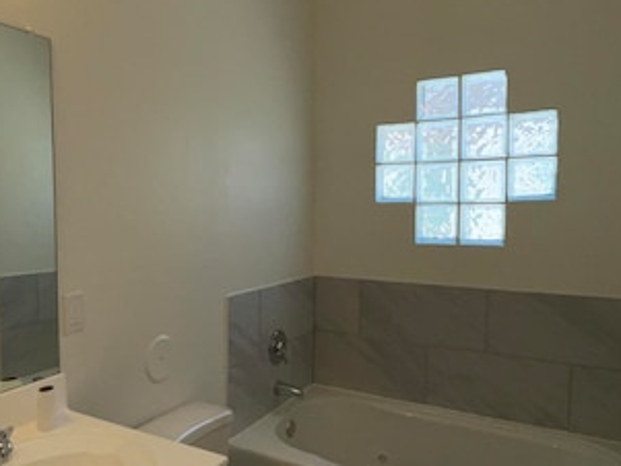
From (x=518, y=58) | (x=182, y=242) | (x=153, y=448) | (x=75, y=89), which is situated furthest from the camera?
(x=518, y=58)

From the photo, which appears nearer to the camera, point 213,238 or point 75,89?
point 75,89

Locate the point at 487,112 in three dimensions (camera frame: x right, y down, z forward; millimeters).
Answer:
(795, -566, 2561)

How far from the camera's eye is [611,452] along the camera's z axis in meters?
2.37

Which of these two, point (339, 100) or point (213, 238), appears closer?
point (213, 238)

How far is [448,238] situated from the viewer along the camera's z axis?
2.66 meters

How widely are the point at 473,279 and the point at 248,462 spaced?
1.36 m

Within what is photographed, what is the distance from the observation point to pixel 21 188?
1262 mm

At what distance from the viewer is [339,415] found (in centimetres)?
276

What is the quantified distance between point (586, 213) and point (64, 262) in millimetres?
2164

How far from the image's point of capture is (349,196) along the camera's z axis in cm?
282

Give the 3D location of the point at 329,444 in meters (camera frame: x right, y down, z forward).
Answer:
(0.07, 1.11, 2.71)

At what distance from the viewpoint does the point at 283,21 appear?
8.30ft

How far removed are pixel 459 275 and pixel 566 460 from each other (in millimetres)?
899

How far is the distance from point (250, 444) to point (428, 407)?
102cm

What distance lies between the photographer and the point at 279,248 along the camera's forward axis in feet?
8.33

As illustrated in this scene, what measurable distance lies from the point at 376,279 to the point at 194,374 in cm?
119

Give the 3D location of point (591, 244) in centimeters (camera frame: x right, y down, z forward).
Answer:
(118, 5, 244)

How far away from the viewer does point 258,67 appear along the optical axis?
2333 millimetres

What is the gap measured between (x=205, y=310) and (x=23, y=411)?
84 cm

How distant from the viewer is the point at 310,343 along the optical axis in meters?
2.88

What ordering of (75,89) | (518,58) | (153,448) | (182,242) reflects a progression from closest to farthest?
1. (153,448)
2. (75,89)
3. (182,242)
4. (518,58)
